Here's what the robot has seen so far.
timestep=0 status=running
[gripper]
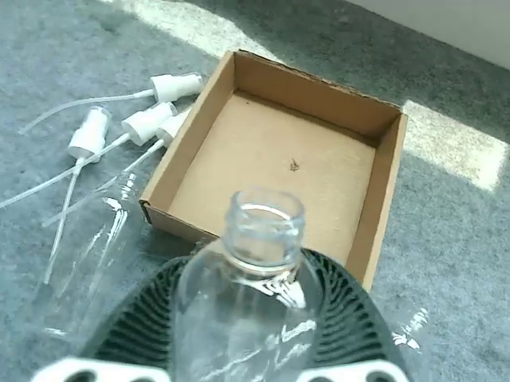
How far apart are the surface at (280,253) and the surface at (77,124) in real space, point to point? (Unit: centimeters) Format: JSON {"answer_cm": 25.6}
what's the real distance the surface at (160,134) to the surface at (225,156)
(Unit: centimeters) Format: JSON {"answer_cm": 5.4}
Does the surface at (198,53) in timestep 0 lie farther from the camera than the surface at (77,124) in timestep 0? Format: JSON {"answer": true}
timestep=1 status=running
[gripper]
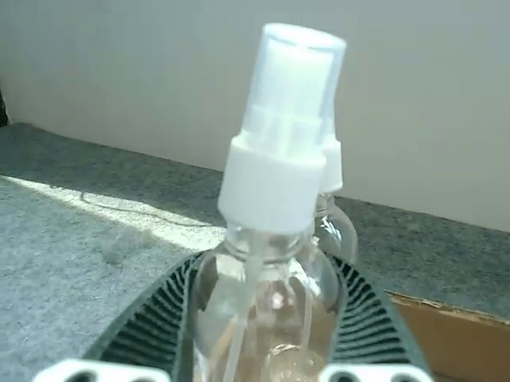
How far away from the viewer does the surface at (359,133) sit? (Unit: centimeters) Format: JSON {"answer_cm": 32.8}
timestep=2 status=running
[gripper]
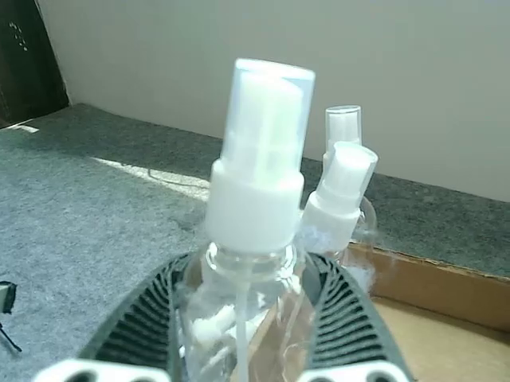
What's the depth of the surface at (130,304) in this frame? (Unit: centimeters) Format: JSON {"answer_cm": 9.2}
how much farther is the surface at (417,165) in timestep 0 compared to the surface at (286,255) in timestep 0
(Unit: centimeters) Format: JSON {"answer_cm": 21.3}
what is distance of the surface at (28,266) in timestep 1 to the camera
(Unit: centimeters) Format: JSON {"answer_cm": 25.8}
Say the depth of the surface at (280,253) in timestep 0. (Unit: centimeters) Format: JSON {"answer_cm": 10.2}
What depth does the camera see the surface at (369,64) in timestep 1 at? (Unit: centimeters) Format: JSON {"answer_cm": 30.1}
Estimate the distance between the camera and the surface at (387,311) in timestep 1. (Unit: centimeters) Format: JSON {"answer_cm": 9.2}
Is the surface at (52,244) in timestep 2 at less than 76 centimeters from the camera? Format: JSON {"answer": true}
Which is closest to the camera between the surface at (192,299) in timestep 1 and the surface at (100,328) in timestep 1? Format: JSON {"answer": "surface at (192,299) in timestep 1"}
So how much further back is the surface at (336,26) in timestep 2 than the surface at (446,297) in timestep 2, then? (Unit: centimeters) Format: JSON {"answer_cm": 12.1}
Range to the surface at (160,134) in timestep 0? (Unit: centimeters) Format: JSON {"answer_cm": 27.8}
